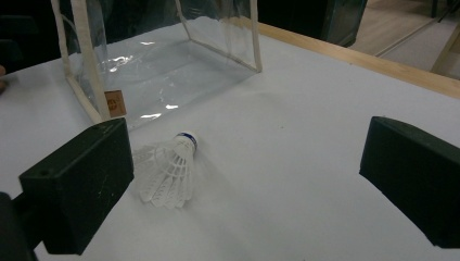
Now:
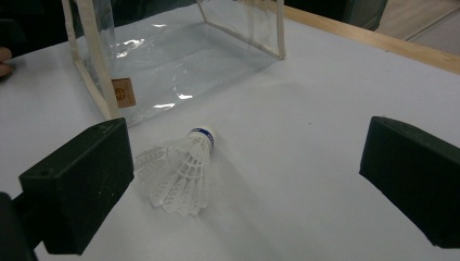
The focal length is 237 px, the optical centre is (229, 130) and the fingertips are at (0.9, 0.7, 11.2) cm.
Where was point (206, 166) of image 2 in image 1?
[190, 165]
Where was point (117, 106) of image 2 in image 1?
[109, 115]
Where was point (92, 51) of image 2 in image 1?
[87, 67]
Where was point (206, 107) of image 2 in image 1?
[190, 115]
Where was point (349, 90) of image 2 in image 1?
[319, 98]
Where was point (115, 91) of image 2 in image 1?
[107, 102]
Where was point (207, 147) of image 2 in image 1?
[191, 149]
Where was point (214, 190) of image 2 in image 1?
[197, 186]
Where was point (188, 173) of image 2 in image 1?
[174, 172]
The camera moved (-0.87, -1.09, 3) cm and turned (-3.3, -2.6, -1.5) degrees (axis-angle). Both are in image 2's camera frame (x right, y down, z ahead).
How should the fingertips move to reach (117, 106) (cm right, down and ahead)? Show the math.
Same point in image 1: (109, 115)
Lens distortion: small
Corrected for the turn = (109, 115) rotated by (3.3, 2.6, 1.5) degrees = (122, 99)
Shift in y = 99 - 106 = -7 px, too small to triangulate
Estimated depth: about 23.7 cm
Right of the camera = (x - centre x) * depth / focal length = (117 - 229) * 23.7 / 237 = -11.2 cm
Down from the camera = (y - centre y) * depth / focal length = (106 - 130) * 23.7 / 237 = -2.4 cm
From the fingertips = (right, down, depth) - fingertips = (-11.2, -2.4, 23.7) - (0.9, 0.7, 11.2) = (-12.1, -3.1, 12.5) cm
Would the fingertips close on that exact spot? no
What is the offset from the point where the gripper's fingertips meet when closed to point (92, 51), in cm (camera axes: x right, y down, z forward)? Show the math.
Same point in image 1: (87, 67)
Lens distortion: small, but the shift is too small to rely on once the turn is undone
Estimated depth: about 20.2 cm
Right of the camera = (x - centre x) * depth / focal length = (92 - 229) * 20.2 / 237 = -11.7 cm
Down from the camera = (y - centre y) * depth / focal length = (51 - 130) * 20.2 / 237 = -6.7 cm
From the fingertips = (right, down, depth) - fingertips = (-11.7, -6.7, 20.2) - (0.9, 0.7, 11.2) = (-12.6, -7.4, 9.0) cm
Would the fingertips close on that exact spot? no
